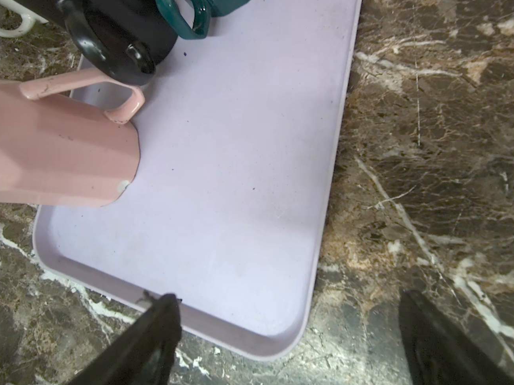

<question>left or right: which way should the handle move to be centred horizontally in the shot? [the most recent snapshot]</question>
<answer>right</answer>
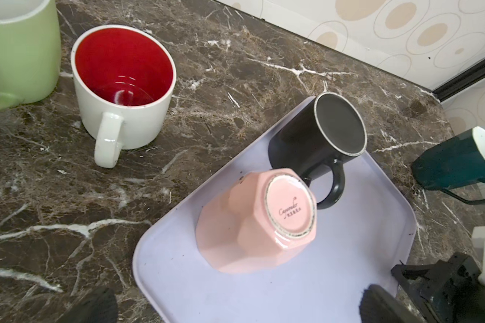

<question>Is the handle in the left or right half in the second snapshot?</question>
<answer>left</answer>
